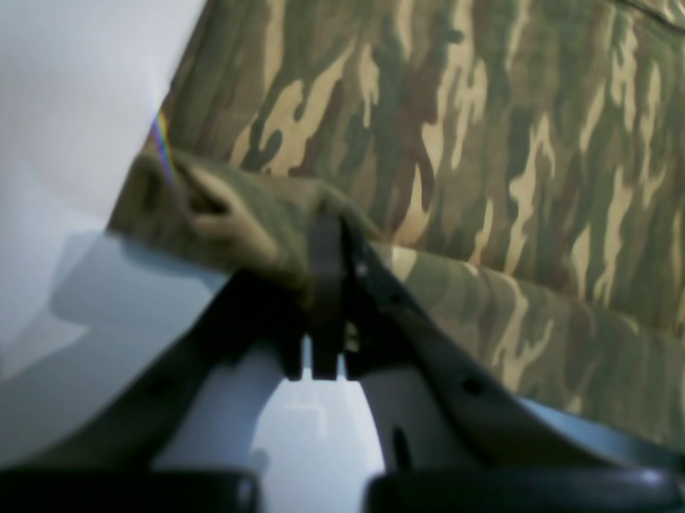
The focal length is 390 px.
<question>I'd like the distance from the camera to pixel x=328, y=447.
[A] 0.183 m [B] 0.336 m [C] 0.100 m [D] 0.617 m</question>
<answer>A</answer>
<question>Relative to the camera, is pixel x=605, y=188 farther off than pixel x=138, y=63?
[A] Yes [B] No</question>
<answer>A</answer>
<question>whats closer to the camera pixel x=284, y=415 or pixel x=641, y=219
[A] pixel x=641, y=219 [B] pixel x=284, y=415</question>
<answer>B</answer>
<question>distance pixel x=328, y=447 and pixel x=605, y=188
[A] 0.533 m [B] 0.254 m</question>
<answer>B</answer>
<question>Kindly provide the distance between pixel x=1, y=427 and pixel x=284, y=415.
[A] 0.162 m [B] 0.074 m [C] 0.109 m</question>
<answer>C</answer>
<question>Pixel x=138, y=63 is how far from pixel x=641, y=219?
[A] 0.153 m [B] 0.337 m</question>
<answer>B</answer>
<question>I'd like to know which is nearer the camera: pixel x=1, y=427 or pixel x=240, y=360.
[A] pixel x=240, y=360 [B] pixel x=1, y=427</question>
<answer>A</answer>
